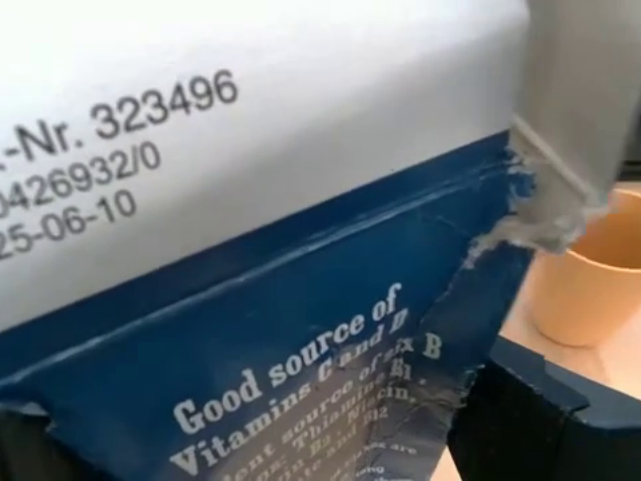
Q1. Should the end effector go left or right so it's aligned with the orange cup?
A1. right

Q2. how far till the fingertips are even with the orange cup
A2. 6.2 in

